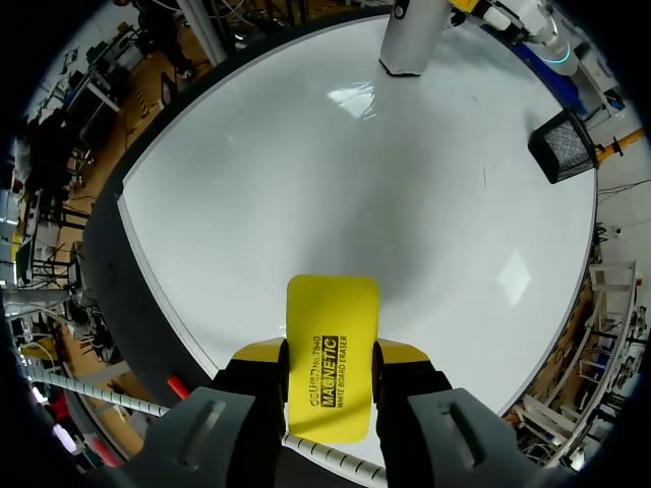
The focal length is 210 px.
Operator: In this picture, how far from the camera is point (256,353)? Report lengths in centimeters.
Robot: Around 8.0cm.
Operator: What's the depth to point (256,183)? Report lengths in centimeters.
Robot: Somewhere near 17.8cm.
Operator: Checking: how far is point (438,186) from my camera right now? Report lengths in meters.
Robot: 0.176m.
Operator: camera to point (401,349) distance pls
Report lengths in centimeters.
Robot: It's roughly 8.5cm from the lens.
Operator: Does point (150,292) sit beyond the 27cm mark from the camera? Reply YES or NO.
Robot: NO
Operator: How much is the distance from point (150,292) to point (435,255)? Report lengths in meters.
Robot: I get 0.294m.
